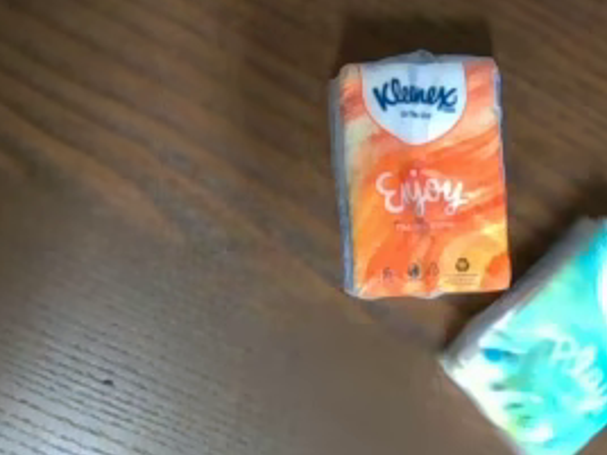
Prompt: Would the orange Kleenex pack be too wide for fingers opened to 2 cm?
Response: Yes.

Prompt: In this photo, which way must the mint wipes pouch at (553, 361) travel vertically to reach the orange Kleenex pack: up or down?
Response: Up.

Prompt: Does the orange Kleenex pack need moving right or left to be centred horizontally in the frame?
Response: Left.

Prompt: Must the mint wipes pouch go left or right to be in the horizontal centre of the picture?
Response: Left.

